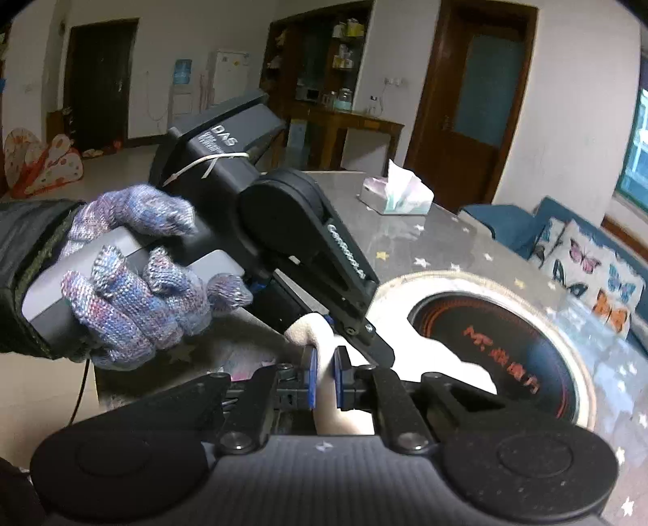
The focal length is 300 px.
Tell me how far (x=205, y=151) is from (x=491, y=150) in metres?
2.37

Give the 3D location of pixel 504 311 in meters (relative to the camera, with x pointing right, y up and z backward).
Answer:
(0.250, -0.043, -0.361)

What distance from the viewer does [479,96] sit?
1.88 m

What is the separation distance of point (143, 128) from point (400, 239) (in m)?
4.58

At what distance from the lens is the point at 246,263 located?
15.8 centimetres

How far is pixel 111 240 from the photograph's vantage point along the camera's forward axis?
0.377ft

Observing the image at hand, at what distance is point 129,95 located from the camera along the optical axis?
299.4cm

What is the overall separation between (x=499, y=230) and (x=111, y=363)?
141.4 cm

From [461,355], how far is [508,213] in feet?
4.67

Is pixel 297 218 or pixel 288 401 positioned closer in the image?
pixel 288 401

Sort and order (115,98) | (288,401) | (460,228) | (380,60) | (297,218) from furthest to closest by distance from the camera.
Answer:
(115,98) > (380,60) > (460,228) > (297,218) > (288,401)

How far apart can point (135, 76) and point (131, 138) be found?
966mm

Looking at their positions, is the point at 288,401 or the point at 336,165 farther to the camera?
the point at 336,165

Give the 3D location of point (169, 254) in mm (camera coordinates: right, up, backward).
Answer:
(-73, 12, -129)

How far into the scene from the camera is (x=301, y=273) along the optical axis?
0.17m

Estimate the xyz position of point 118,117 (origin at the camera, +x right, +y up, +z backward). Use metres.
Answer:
(-2.930, 2.330, -3.084)

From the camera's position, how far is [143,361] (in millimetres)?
118

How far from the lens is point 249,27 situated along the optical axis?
325.4 cm

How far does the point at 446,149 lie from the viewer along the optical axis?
7.225 ft

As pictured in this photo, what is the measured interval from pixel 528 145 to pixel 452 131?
799 millimetres

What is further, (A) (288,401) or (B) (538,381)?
(B) (538,381)

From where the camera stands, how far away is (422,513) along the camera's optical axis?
0.04 metres

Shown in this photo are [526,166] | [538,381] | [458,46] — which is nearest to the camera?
[538,381]
